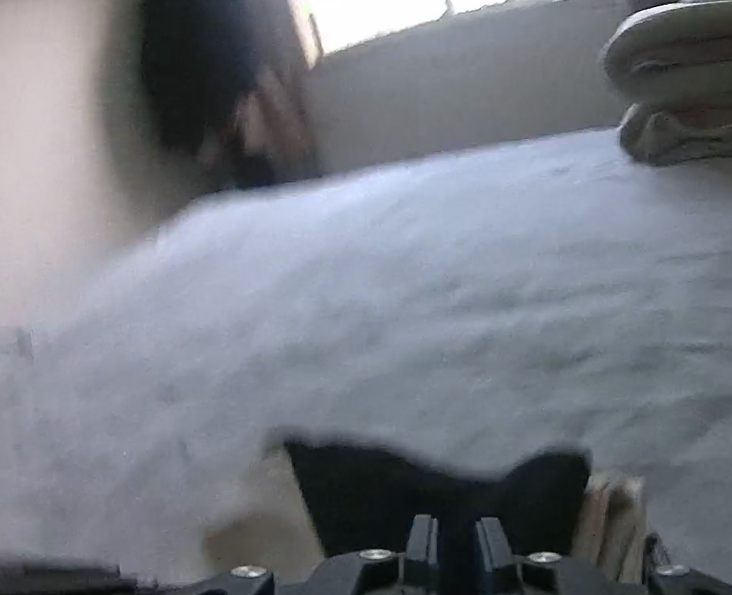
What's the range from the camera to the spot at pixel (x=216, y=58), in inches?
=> 96.2
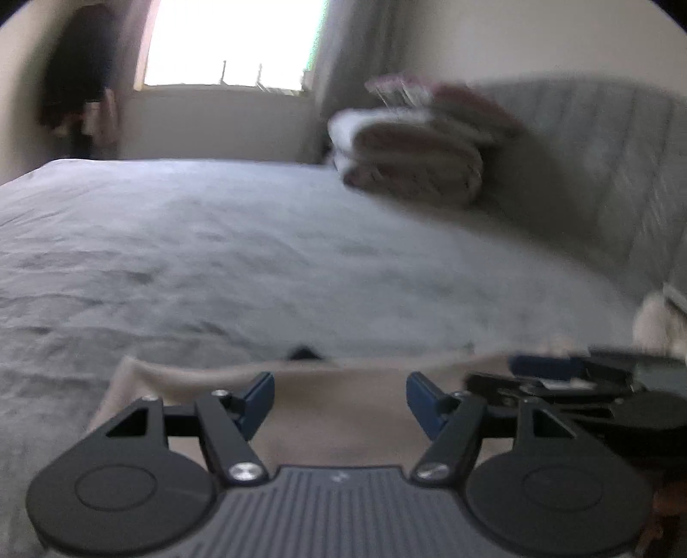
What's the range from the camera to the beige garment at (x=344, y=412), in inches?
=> 7.5
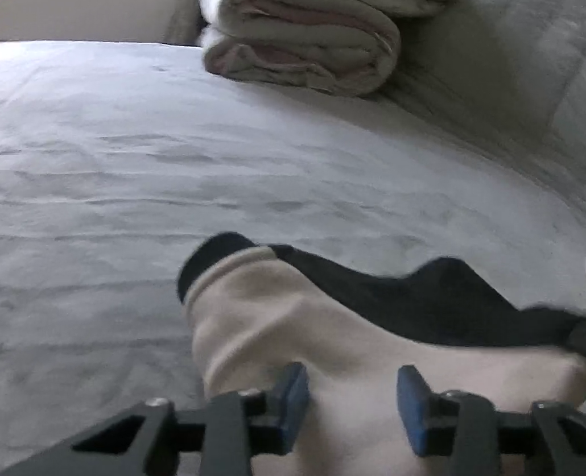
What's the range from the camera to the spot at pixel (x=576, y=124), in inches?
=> 27.5
